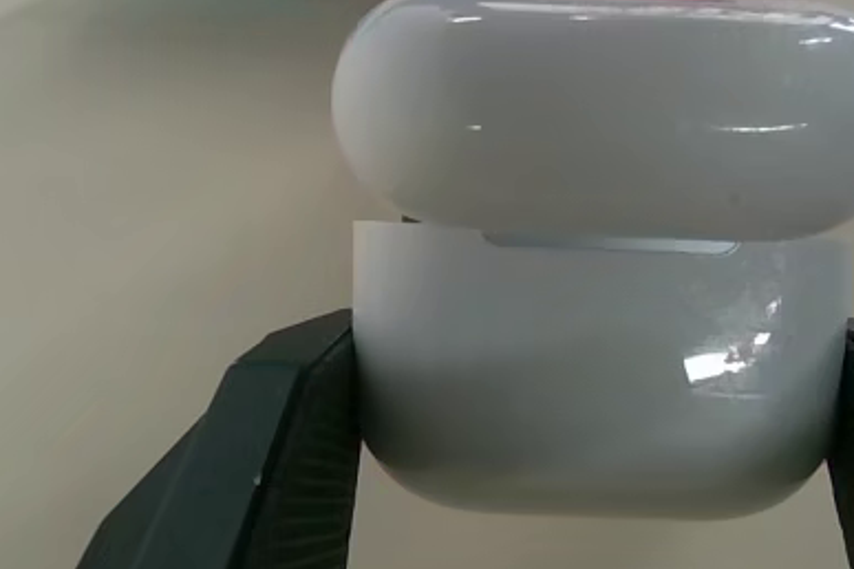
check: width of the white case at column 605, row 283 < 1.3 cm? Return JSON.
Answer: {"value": false}
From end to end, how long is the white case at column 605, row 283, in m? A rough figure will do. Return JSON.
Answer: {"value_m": 0.05}
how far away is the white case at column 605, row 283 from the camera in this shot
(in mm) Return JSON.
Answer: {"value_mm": 83}
